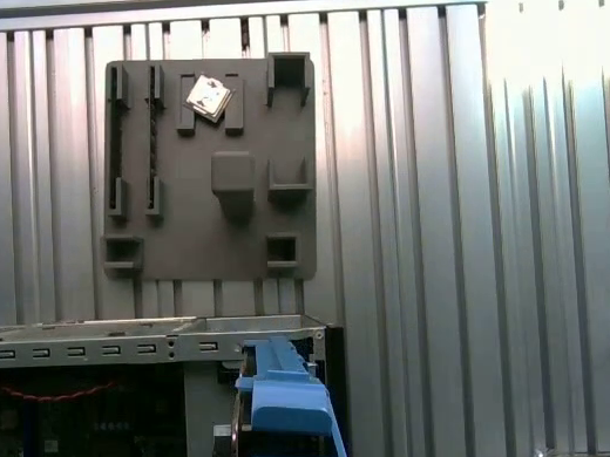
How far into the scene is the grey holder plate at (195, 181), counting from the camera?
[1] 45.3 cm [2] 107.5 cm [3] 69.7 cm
[1]
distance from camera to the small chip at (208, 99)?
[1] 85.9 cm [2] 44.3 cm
[2]
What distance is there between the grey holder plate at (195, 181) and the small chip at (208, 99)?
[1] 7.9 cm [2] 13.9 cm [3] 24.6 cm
[1]
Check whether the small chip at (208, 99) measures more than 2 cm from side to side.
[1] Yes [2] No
[1]
